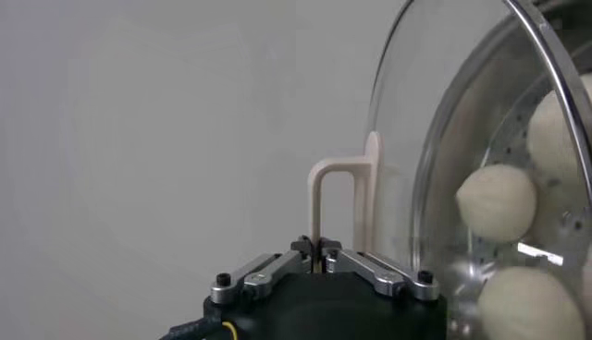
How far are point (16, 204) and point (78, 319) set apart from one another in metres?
0.24

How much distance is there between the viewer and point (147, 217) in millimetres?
548

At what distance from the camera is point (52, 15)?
1.647 feet

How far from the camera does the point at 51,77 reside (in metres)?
0.52

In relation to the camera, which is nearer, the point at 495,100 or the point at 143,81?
the point at 495,100

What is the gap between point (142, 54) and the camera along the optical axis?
0.51 m

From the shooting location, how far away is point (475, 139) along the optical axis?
33.0cm

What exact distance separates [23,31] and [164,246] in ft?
1.42

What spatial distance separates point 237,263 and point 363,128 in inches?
13.03

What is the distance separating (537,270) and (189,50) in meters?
0.54

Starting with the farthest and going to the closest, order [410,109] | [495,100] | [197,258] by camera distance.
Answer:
[197,258] → [410,109] → [495,100]

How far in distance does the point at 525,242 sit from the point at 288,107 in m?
0.37

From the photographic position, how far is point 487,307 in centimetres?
24.6

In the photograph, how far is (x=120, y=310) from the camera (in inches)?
22.72

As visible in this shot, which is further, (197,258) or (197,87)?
(197,258)

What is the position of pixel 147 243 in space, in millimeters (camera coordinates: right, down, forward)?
(-278, 130, 555)

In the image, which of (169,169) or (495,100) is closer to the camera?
(495,100)

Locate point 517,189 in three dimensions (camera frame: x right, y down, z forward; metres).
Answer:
(0.194, 0.015, 0.267)

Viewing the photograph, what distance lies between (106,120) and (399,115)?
0.51m

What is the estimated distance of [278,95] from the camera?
515 millimetres

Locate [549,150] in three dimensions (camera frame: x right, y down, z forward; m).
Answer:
(0.178, -0.016, 0.213)

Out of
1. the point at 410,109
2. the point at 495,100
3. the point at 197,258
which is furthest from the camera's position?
the point at 197,258

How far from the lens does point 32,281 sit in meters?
0.57
